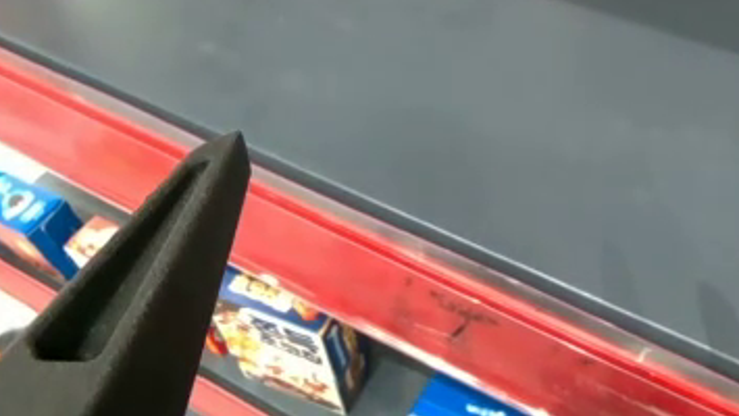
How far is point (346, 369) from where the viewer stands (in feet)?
1.900

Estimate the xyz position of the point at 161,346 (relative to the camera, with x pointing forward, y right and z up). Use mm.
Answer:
(90, -25, -17)

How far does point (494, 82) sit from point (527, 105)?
2.0cm

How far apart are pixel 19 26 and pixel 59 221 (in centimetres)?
39.0

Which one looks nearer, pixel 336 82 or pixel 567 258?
pixel 567 258

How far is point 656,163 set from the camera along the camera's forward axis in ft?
0.857

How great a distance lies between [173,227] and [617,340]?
0.566 feet

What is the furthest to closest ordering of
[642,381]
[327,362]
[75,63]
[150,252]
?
[327,362] → [75,63] → [642,381] → [150,252]

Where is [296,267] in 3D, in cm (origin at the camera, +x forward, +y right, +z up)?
(28.0, -2.8, -2.3)

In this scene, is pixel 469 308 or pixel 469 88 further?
pixel 469 88

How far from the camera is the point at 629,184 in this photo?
257 mm

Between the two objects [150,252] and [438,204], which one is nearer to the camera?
[150,252]

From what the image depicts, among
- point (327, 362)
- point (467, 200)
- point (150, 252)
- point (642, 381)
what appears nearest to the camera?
point (150, 252)

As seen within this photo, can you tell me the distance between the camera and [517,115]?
28.3cm

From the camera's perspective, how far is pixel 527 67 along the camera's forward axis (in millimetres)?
299

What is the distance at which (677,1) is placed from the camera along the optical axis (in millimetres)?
315

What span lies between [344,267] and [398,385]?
376 mm

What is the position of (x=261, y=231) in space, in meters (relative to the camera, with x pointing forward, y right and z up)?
(0.279, -0.041, -0.009)

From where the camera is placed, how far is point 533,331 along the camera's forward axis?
0.773ft

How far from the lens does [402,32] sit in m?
0.317

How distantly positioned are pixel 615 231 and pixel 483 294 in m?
0.055

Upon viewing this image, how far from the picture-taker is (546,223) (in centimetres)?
25.2

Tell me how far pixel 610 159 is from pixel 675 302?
0.066 metres
